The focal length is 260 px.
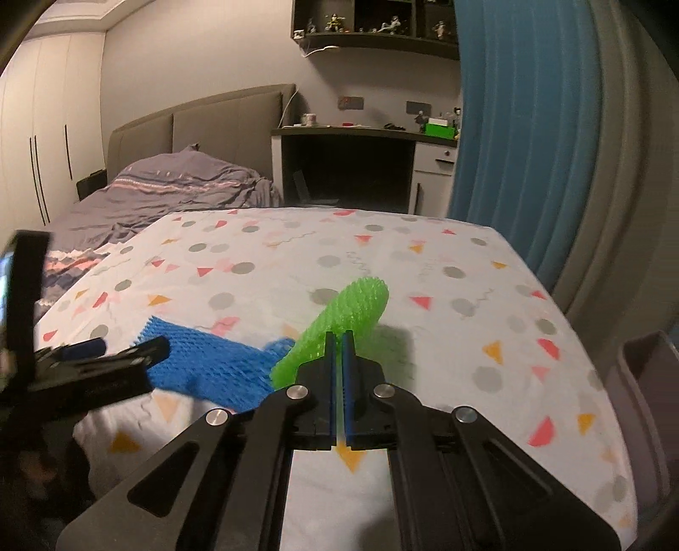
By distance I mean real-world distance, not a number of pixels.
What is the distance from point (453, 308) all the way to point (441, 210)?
1108 millimetres

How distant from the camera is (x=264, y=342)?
0.227 meters

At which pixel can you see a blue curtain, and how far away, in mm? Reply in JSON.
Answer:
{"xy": [522, 127], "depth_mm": 512}

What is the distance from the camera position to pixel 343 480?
12.8 cm

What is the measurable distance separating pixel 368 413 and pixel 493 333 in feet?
0.740

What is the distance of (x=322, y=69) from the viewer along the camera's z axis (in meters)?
1.320

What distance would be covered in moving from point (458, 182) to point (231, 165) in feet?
4.089

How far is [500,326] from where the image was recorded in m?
0.246

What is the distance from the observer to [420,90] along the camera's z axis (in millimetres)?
1340

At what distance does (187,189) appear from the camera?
3.718ft

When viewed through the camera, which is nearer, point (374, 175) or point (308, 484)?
point (308, 484)

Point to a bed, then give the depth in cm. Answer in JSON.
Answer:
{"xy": [178, 190], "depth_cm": 112.0}

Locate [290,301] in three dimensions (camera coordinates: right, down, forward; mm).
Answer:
(-52, 25, 279)

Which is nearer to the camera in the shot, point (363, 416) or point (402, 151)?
point (363, 416)

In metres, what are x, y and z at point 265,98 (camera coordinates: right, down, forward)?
(-0.446, -1.097, 1.283)

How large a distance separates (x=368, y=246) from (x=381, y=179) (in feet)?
3.547

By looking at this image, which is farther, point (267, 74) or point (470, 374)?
point (267, 74)

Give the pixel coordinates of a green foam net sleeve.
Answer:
(352, 305)

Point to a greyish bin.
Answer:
(645, 382)

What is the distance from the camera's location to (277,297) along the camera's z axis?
0.928 feet

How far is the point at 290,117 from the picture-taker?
4.590ft

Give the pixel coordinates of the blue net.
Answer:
(204, 369)

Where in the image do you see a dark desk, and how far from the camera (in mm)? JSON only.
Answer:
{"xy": [352, 169], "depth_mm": 1399}
